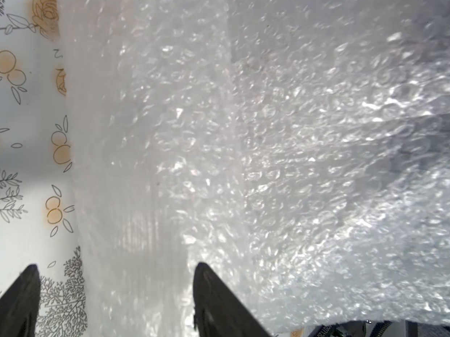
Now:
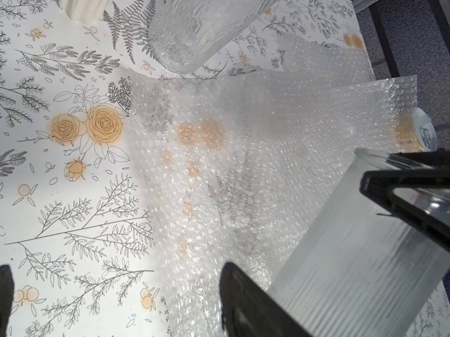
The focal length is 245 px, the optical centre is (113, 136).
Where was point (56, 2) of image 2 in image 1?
out of view
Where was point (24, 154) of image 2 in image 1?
out of view
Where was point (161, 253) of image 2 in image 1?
[10, 236]
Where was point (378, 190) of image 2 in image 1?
moved
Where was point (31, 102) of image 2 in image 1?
out of view
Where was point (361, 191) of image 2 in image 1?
moved
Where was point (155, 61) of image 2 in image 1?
out of view
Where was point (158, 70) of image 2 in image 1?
out of view
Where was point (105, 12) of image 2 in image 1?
out of view
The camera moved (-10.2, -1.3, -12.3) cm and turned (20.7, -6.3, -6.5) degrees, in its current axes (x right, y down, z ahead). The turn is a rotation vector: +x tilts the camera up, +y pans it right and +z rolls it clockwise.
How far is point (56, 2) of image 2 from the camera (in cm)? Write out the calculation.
In image 1: out of view, so can't triangulate
Depth by eye ≈ 26.6 cm
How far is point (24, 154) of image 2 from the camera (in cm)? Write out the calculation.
In image 1: out of view, so can't triangulate
Depth by eye ≈ 21.7 cm
